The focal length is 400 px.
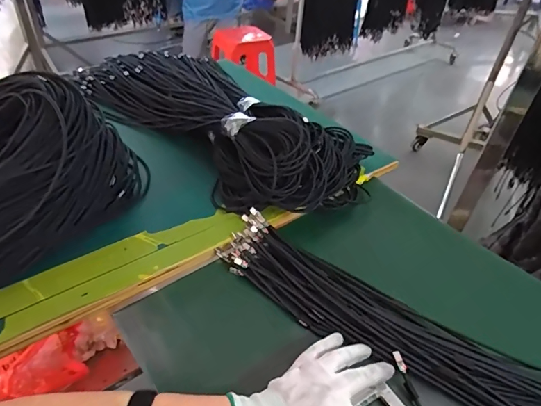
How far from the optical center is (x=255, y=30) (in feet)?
7.561

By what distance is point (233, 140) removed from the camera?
62.2 cm

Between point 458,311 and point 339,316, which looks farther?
point 458,311

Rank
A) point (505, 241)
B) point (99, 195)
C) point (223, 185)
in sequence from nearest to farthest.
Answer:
point (99, 195), point (223, 185), point (505, 241)

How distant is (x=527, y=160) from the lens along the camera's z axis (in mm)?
1582

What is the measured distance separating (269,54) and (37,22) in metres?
1.201

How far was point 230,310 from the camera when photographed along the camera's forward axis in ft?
1.653

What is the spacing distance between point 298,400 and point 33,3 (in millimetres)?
2343

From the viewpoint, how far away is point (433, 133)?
2173 mm

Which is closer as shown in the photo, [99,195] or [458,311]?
[99,195]

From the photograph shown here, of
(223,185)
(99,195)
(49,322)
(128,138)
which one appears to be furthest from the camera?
(128,138)

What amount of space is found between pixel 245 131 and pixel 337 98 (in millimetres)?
2168

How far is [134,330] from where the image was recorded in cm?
47.0

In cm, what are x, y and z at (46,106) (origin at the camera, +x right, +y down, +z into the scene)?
(-26.8, -11.5, 46.6)

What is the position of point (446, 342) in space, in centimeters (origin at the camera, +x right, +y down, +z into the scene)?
(20.7, 16.4, 47.1)

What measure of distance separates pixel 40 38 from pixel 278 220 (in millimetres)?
1975

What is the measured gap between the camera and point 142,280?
504mm

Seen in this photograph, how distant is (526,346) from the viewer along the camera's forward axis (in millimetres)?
607

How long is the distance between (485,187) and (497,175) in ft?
0.240

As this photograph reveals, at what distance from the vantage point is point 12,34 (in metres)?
2.018

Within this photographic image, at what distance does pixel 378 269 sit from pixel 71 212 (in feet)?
1.625

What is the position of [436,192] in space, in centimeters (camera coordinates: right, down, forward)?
(79.7, -5.1, 194.3)
